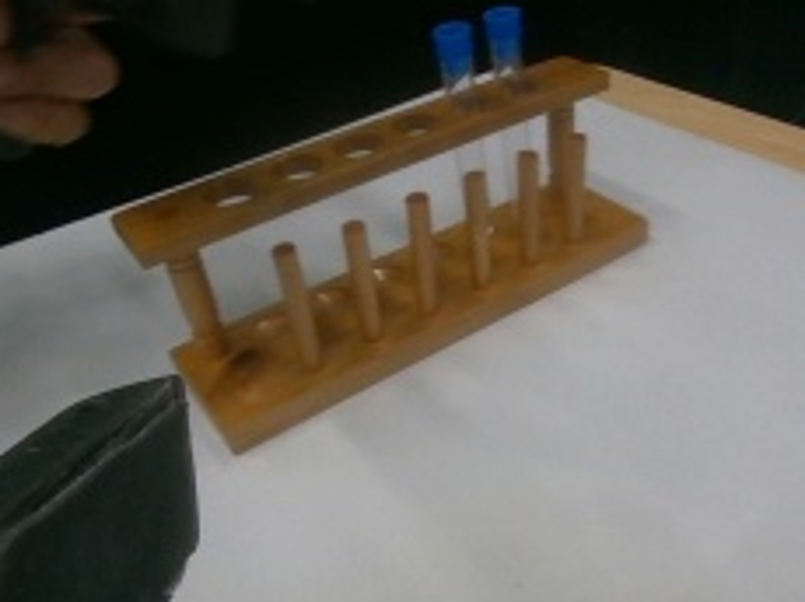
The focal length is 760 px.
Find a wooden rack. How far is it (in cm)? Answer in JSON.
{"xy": [274, 365], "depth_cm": 33.1}
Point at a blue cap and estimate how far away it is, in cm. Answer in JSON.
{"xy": [453, 33], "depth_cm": 32.9}
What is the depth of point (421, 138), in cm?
33.3
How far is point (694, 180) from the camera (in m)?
0.463
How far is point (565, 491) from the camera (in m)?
0.285
